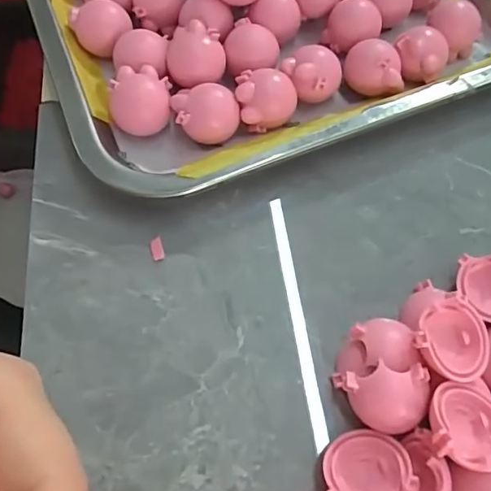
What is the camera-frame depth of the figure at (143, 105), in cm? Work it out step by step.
Edge pixels: (143, 65), (143, 137)
Real size across the view ~ 3.6 cm
Size in pixels = 137 - 65 = 72 px
Focal length ~ 500 px
Depth = focal length * real size / size in pixels = 500 * 3.6 / 72 = 25.0 cm
